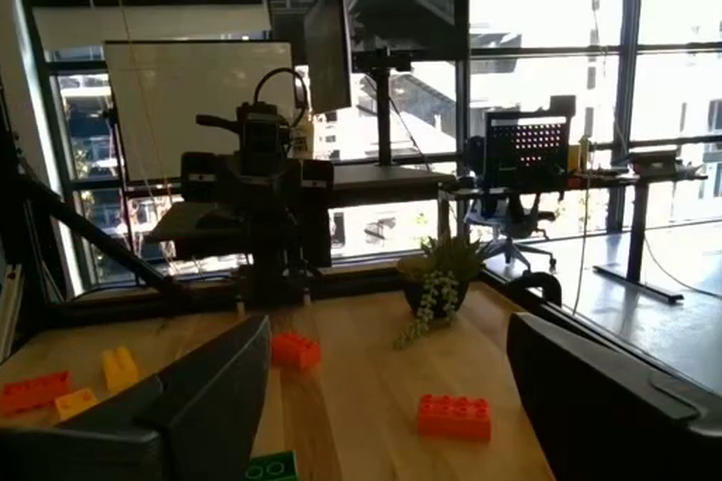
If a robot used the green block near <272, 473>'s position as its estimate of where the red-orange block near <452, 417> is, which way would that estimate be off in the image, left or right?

Left.

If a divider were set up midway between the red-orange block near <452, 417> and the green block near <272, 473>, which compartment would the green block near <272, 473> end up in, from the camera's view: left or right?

Left.

